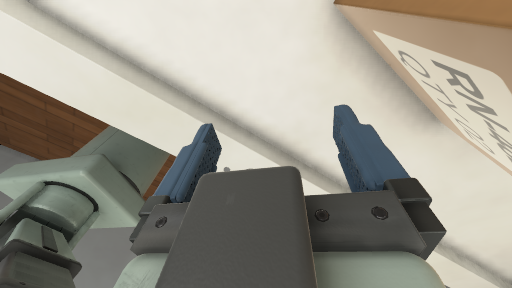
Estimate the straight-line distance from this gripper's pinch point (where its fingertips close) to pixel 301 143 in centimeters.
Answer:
23.6

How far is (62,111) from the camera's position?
145.2cm

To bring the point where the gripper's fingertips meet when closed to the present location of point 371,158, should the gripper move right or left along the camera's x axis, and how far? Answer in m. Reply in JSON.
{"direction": "right", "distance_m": 0.042}

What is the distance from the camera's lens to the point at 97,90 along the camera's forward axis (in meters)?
0.286

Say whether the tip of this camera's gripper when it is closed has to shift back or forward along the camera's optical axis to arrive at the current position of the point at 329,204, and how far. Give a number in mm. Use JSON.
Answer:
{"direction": "back", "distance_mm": 90}

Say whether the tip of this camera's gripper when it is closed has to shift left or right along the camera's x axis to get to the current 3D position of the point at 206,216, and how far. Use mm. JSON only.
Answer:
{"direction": "left", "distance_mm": 25}

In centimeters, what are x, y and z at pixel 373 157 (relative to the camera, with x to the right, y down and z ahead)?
(5.7, 0.7, 9.2)

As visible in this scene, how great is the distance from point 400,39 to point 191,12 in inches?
9.77

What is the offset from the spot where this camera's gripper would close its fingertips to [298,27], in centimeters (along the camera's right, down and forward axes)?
(4.5, -14.7, 10.4)

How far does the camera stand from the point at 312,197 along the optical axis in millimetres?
71

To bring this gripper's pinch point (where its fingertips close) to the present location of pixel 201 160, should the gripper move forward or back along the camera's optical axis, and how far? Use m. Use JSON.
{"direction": "back", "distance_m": 0.031}

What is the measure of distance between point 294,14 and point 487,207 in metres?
0.628

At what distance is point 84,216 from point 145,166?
22.1 centimetres

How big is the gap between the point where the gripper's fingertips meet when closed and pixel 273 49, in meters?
0.177

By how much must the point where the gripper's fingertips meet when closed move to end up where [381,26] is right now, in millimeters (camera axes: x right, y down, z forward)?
(93, -87, 5)

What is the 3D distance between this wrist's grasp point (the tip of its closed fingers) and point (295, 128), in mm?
212

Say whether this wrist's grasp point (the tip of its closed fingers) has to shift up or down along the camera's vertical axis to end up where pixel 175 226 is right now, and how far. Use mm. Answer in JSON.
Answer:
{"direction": "down", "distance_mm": 43}

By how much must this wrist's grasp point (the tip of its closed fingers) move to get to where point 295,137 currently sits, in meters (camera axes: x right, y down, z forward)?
(0.064, -0.001, 0.215)

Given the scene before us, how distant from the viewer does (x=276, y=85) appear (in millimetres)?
312

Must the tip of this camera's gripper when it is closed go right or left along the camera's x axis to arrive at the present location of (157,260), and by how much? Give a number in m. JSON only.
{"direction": "left", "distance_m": 0.046}
